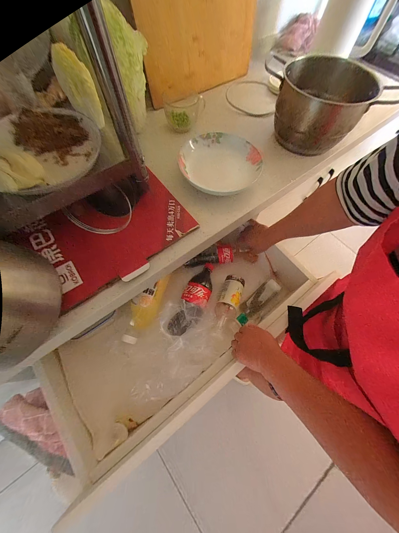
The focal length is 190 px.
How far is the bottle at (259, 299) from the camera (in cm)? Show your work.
Opposite edges: (279, 284), (239, 324)
Physical size ≈ 17.1 cm
Size in the image = √((279 − 239)² + (324 − 284)²) = 57 px
Depth = focal length × physical size / size in the image = 190 × 17.1 / 57 = 57.0 cm
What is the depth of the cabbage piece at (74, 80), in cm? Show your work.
Opposite edges: (56, 42), (100, 129)
Physical size ≈ 17.5 cm
Size in the image = √((100 − 56)² + (129 − 42)²) = 97 px
Depth = focal length × physical size / size in the image = 190 × 17.5 / 97 = 34.3 cm
